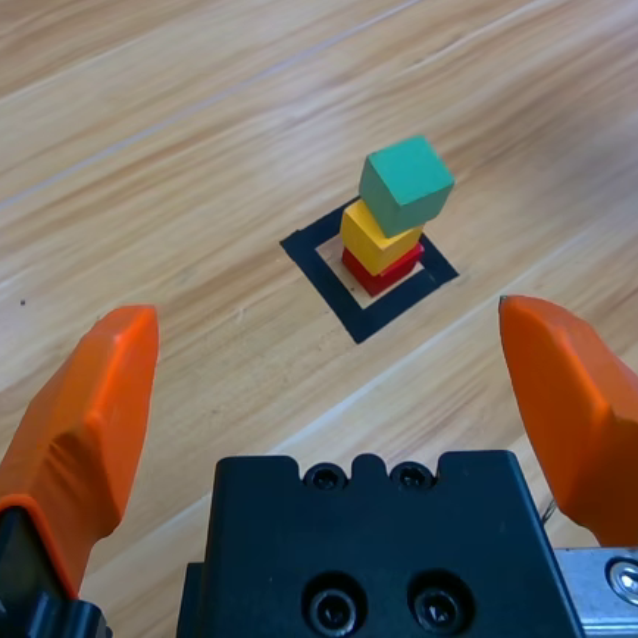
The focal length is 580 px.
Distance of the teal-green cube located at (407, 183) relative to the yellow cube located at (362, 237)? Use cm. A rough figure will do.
5 cm.
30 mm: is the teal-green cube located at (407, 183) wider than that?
Yep.
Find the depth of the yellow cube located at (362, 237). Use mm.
382 mm.
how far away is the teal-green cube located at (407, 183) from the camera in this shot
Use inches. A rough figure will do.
14 in.
